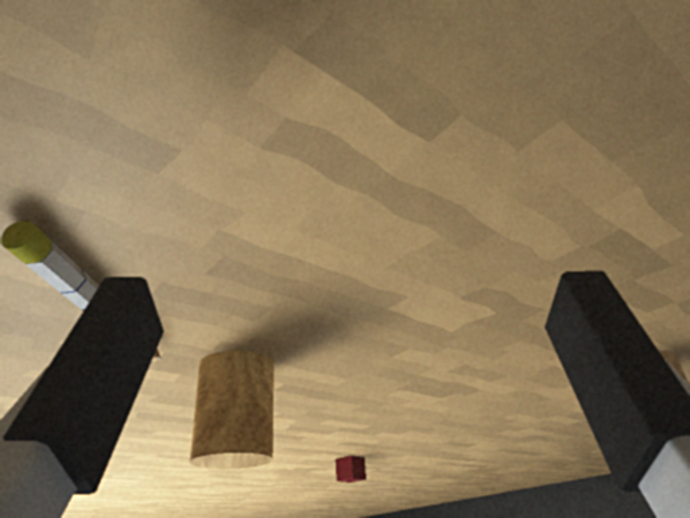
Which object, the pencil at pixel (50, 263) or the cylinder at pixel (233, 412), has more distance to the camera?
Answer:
the cylinder
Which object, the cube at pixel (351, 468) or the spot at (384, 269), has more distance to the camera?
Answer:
the cube at pixel (351, 468)
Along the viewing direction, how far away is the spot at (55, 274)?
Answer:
about 14.2 cm
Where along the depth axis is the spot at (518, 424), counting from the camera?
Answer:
about 38.8 cm
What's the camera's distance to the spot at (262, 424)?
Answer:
about 21.0 cm
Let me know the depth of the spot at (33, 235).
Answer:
about 13.0 cm
